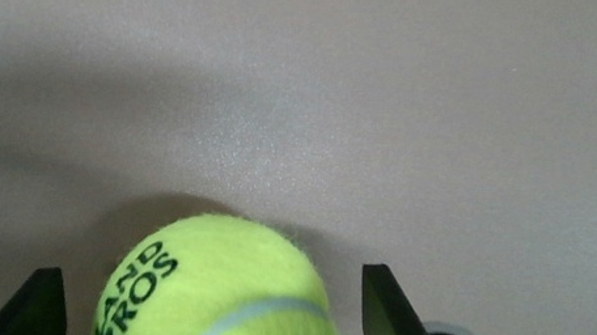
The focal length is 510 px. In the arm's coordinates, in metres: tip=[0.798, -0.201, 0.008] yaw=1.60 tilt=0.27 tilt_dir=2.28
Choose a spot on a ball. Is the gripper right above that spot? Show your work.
Ball: at (214, 314)
Where the gripper would land: (214, 283)
Offset right in the image ≈ -0.007 m
Offset up in the image ≈ 0.005 m (as if seen from straight overhead; perspective puts the point's pixel below the landing spot)
Image right, in the arm's axes = (cos(yaw), sin(yaw)) = (cos(1.60), sin(1.60)) = (-0.029, 1.000)
Image up, in the arm's axes = (-sin(yaw), cos(yaw)) = (-1.000, -0.029)
Move = offset right × image right + offset up × image up = -0.007 × (-0.029, 1.000) + 0.005 × (-1.000, -0.029) = (-0.005, -0.007) m
Goal = tip + move = (0.798, -0.201) + (-0.005, -0.007) = (0.793, -0.208) m
Length of the move = √((-0.005)² + (-0.007)²) = 0.009 m
Lined up (within 0.02 m)? 0.009 < 0.02, so yes
